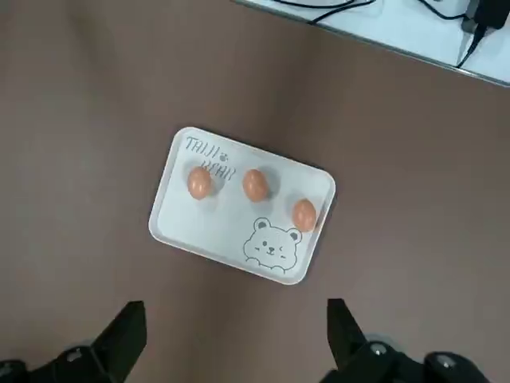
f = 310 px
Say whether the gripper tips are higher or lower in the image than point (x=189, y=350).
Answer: In the image, the gripper tips appear higher than point (x=189, y=350).
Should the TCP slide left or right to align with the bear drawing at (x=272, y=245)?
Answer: Relative to the end effector, the bear drawing at (x=272, y=245) falls on the right.
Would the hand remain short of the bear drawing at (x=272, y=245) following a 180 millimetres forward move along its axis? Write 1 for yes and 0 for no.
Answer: 1
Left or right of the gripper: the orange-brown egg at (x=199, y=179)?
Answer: For alignment with the orange-brown egg at (x=199, y=179), the direction of travel is left.
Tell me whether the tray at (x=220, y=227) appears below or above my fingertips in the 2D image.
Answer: The tray at (x=220, y=227) appears above the fingertips in the 2D image.
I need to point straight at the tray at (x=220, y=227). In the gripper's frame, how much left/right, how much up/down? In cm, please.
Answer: The in-plane displacement from the gripper axis to the tray at (x=220, y=227) amounts to 6.0 centimetres to the left and 6.0 centimetres down.
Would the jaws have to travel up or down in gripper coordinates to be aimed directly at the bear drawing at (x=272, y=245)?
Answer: In the gripper's frame, the vertical direction toward the bear drawing at (x=272, y=245) is down.
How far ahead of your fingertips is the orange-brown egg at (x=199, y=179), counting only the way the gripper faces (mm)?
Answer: The orange-brown egg at (x=199, y=179) lies ahead of the gripper tips, along the gripper axis, by 390 millimetres.
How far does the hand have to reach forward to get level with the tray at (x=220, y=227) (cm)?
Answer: Only counting the approach direction, the tray at (x=220, y=227) is forward of the fingertip plane by 42.2 centimetres.
